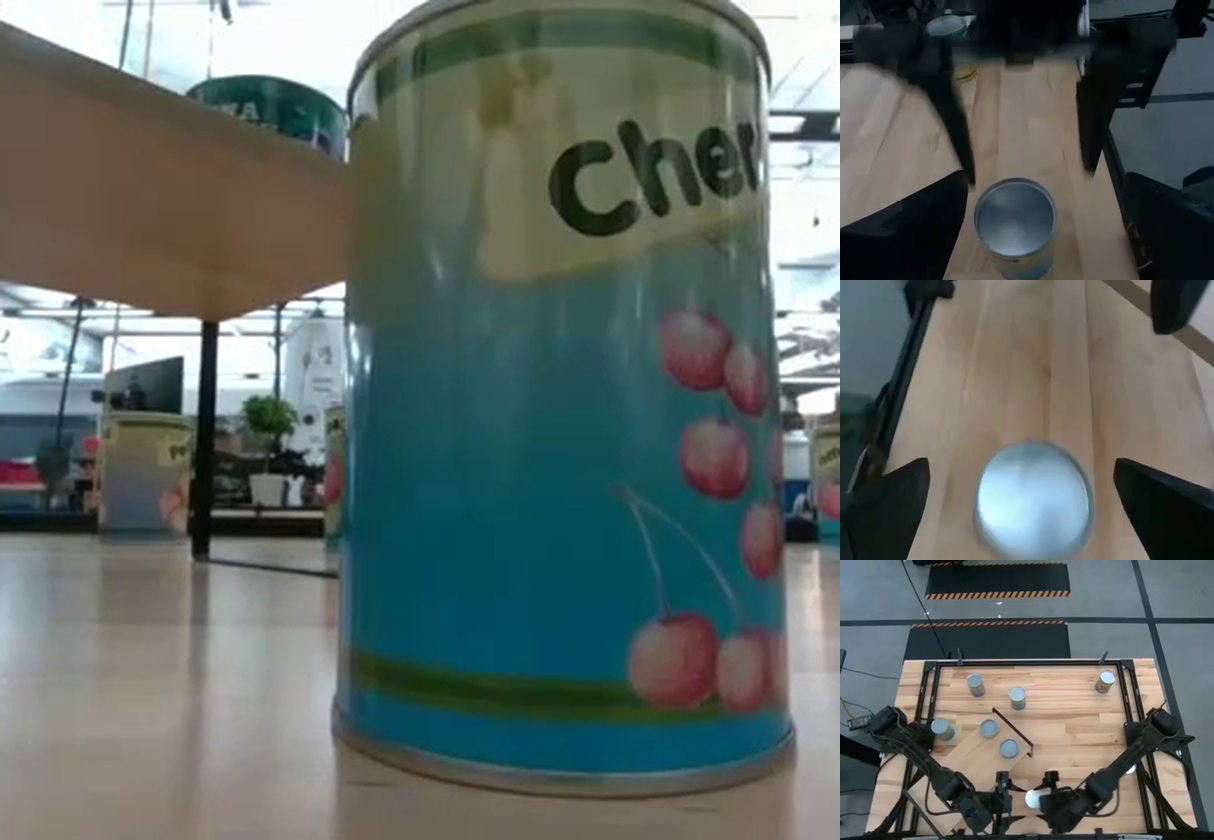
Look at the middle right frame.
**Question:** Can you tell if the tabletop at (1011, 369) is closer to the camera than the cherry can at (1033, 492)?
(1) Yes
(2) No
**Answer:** 2

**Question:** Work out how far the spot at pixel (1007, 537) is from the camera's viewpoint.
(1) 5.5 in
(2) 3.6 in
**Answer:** 1

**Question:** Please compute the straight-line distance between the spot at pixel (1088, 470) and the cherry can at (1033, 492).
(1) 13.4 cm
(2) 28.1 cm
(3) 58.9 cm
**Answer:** 1

